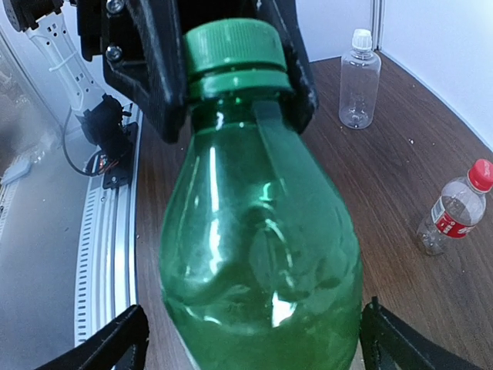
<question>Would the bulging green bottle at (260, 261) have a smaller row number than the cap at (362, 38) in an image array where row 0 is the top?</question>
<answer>No</answer>
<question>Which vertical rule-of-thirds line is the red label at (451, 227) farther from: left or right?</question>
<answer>Left</answer>
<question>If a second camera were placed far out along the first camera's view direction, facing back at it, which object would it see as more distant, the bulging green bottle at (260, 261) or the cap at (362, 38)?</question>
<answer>The bulging green bottle</answer>
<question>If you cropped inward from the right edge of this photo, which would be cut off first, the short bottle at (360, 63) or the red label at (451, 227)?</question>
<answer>The red label</answer>
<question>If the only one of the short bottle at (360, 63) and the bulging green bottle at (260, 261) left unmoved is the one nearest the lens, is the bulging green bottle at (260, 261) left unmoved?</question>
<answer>Yes</answer>
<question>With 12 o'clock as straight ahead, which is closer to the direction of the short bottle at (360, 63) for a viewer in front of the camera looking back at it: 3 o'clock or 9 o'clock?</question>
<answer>9 o'clock</answer>
